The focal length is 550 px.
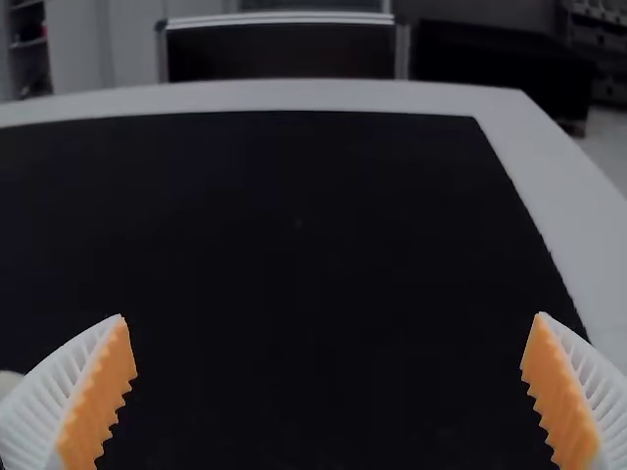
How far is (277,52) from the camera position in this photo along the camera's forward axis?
62.46 inches

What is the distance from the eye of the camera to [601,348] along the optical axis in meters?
0.396

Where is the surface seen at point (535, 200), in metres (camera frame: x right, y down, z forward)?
(0.265, -0.055, 0.622)

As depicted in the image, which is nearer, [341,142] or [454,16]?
[341,142]

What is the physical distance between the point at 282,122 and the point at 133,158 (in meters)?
0.234

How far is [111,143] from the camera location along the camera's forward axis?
74.9cm

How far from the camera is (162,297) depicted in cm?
43.6

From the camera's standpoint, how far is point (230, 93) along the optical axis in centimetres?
98.7

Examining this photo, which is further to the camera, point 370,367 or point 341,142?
point 341,142

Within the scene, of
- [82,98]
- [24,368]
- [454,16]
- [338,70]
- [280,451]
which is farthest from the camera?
[454,16]

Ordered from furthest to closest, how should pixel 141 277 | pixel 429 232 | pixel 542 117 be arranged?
pixel 542 117 → pixel 429 232 → pixel 141 277

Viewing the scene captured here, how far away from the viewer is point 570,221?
0.577 meters

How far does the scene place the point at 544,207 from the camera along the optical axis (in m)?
0.606

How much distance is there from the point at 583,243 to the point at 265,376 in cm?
38.5

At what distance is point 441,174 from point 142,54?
134.76 inches

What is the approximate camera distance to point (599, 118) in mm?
3411

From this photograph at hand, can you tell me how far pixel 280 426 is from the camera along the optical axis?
32.4 cm

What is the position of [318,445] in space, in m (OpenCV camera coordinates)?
(-0.001, 0.122, 0.311)

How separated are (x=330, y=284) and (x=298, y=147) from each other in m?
0.309

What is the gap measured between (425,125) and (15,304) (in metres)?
0.628

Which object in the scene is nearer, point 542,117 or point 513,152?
point 513,152

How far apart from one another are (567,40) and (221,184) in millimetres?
3699

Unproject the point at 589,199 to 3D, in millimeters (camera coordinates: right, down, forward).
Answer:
(353, -60, 630)
